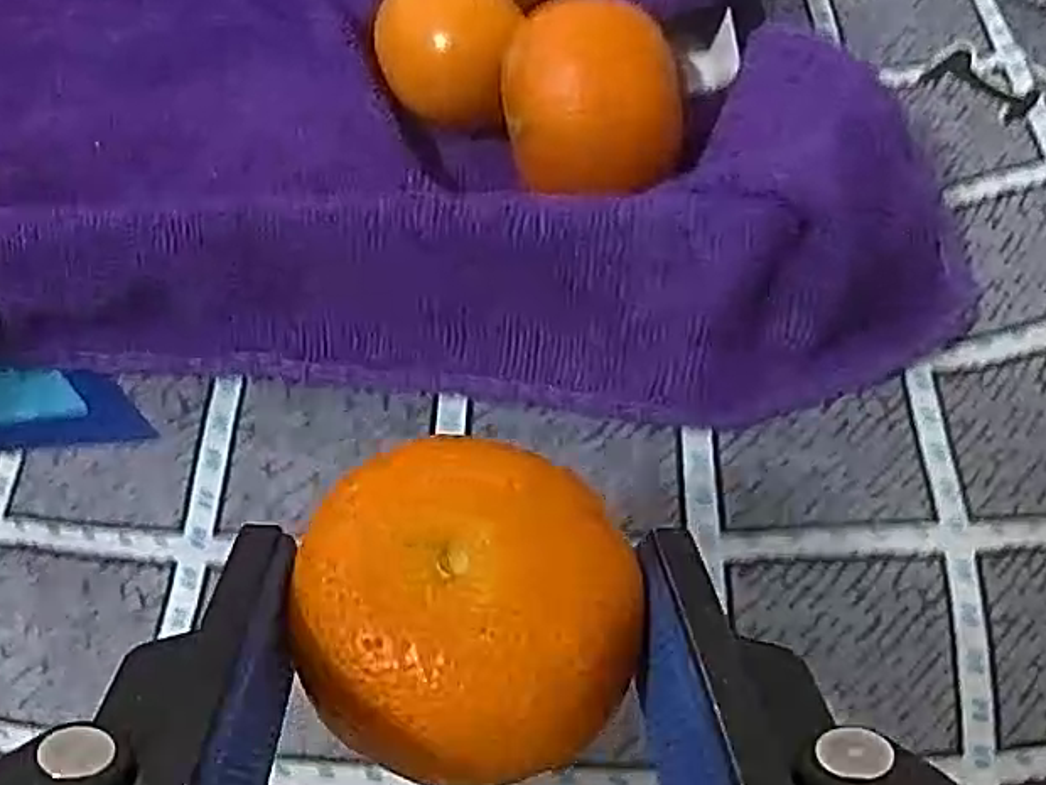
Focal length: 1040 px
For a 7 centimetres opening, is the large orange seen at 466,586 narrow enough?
yes
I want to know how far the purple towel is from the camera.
The distance between the camera and the purple towel comes out to 23.1 centimetres.
